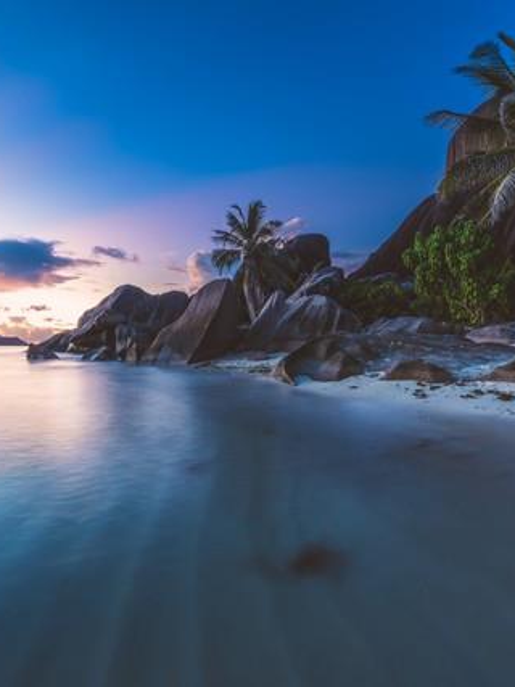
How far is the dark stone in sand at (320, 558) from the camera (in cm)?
204.5
